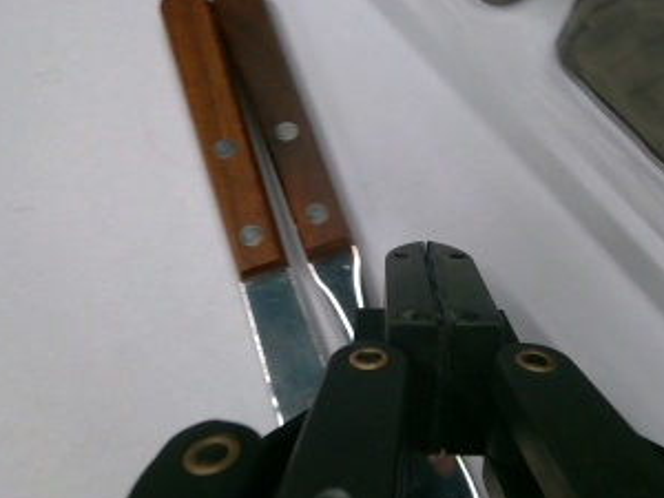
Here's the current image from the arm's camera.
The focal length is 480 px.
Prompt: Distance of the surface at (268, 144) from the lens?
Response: approximately 13.4 cm

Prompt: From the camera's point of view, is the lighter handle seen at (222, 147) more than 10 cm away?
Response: yep

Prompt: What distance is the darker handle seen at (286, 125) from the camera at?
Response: approximately 13.4 cm

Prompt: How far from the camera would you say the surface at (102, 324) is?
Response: approximately 13.1 cm

